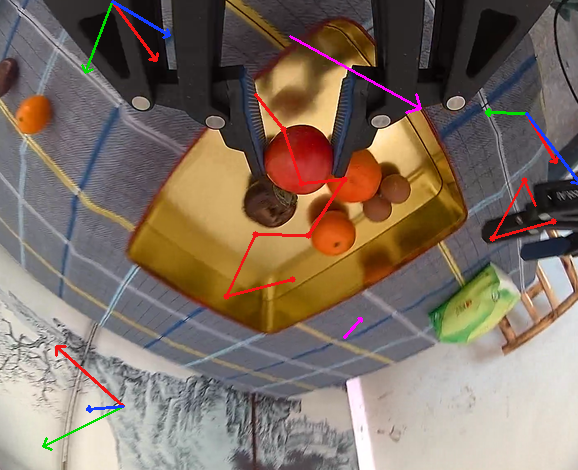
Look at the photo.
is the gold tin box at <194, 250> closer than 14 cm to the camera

no

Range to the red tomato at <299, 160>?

About 10.2 cm from the camera.

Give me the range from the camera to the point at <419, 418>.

It's roughly 70.6 cm from the lens.

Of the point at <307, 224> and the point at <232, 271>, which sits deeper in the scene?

The point at <232, 271>, by depth.

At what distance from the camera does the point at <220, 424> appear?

52.2 cm.

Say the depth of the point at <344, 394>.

Approximately 90.8 cm.

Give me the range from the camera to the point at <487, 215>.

I'd estimate 22.0 cm.

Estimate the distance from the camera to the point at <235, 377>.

I'd estimate 50.6 cm.

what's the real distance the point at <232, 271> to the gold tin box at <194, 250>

4.7 cm or so.

